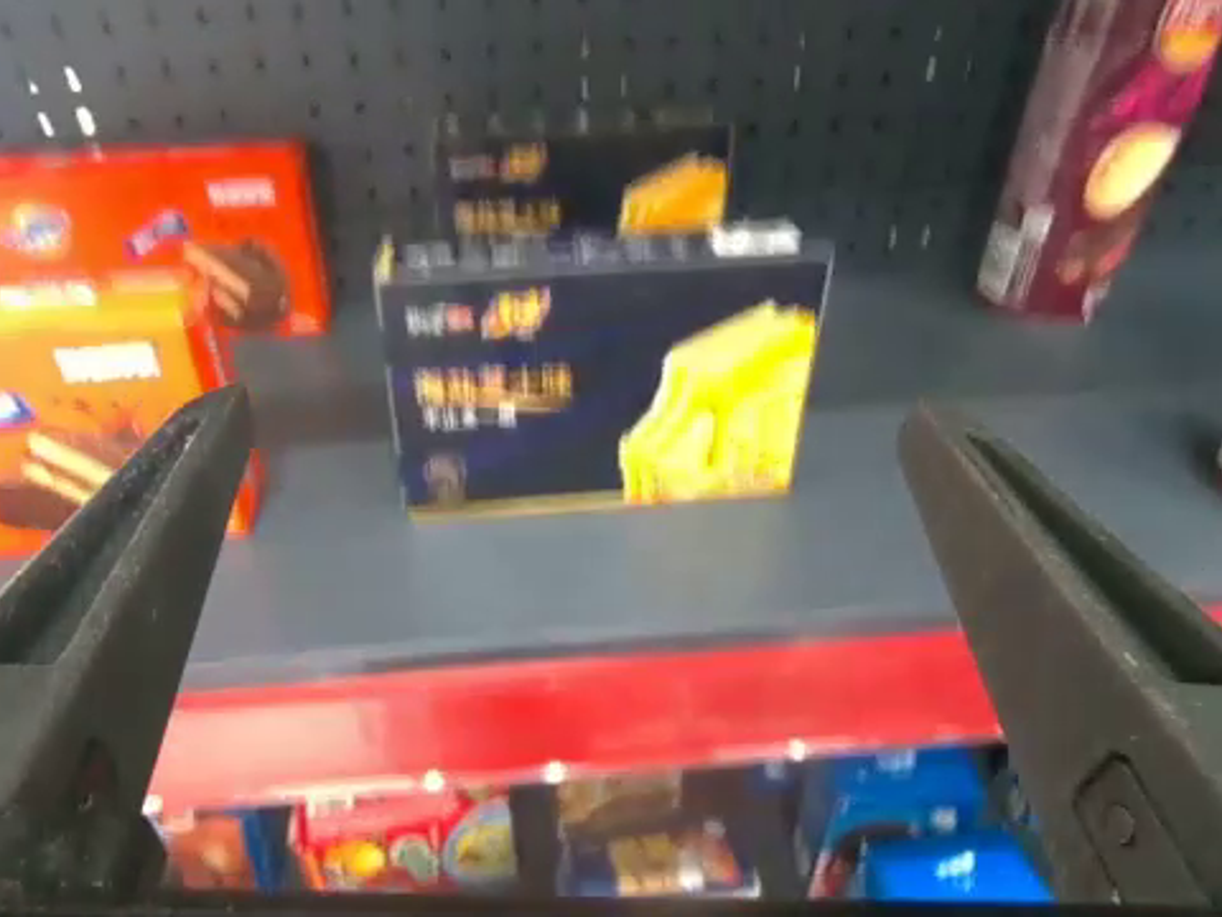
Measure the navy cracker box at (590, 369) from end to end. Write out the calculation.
Actual span ~ 15.9 cm
Opposite edges: (388, 380), (813, 357)
Span in the image = sqrt((813 - 388)**2 + (380 - 357)**2) = 426 px
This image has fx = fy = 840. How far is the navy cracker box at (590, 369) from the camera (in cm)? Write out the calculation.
Distance = focal length * actual span / span in the image = 840 * 15.9 / 426 = 31.4 cm
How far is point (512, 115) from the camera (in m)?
0.48
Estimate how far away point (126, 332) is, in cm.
28.1
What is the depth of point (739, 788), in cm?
67.2
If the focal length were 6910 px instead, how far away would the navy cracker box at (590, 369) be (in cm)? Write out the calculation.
Distance = focal length * actual span / span in the image = 6910 * 15.9 / 426 = 257.9 cm
